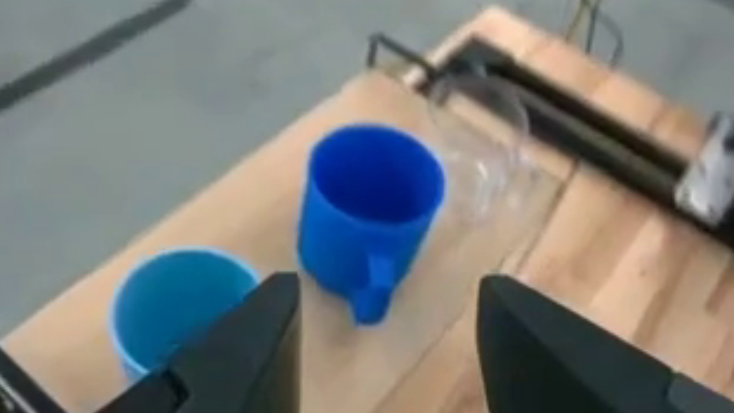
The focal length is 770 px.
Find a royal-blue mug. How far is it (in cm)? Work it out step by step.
Position in the image: (376, 185)
Edge pixels: (323, 284), (400, 129)
Apparent size = sqrt((400 - 323)**2 + (284 - 129)**2) = 173 px
Real size ~ 11.4 cm
Depth = focal length * real size / apparent size = 770 * 11.4 / 173 = 50.7 cm
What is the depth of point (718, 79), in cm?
221.5
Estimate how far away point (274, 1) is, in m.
2.217
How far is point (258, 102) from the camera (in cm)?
193.7
